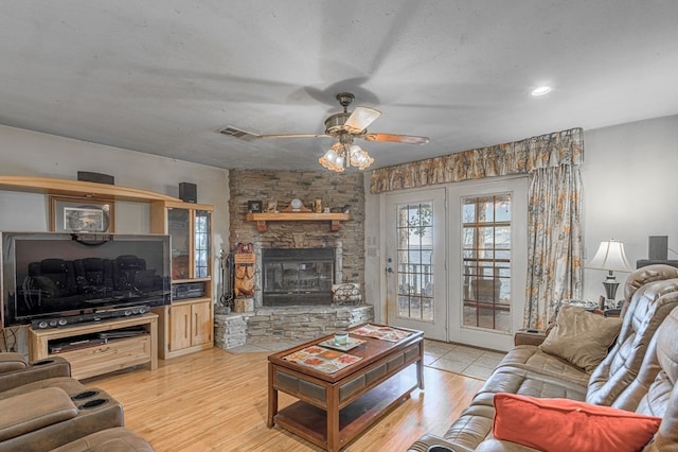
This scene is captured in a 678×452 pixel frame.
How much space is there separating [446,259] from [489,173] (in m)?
1.24

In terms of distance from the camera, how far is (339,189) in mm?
5309

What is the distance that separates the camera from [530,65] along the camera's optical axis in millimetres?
2137

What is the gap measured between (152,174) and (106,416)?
335 cm

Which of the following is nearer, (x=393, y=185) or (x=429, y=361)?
(x=429, y=361)

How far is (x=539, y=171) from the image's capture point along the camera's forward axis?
146 inches

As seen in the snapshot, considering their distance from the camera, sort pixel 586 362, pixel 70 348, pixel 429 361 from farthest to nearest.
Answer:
1. pixel 429 361
2. pixel 70 348
3. pixel 586 362

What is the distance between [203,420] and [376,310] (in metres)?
3.06

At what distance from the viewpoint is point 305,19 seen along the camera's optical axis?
1.67 metres

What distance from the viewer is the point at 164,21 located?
5.50ft

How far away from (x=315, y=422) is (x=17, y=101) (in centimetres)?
334

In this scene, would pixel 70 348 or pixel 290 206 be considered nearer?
pixel 70 348

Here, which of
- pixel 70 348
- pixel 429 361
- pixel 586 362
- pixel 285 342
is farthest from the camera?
pixel 285 342

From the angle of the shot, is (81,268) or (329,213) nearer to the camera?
(81,268)

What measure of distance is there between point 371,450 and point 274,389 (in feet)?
2.53

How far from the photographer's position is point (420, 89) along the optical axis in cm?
247

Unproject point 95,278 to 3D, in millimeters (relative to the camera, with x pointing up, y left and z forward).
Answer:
(-537, 2489, 3455)

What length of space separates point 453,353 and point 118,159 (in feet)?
15.1

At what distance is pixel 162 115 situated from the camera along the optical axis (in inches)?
115

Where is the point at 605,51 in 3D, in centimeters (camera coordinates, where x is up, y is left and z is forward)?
(102, -157, 198)

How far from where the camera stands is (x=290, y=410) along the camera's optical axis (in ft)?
8.53

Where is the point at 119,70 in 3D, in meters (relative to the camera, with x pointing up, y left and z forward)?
(0.99, 1.41, 2.16)

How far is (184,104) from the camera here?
2.71m
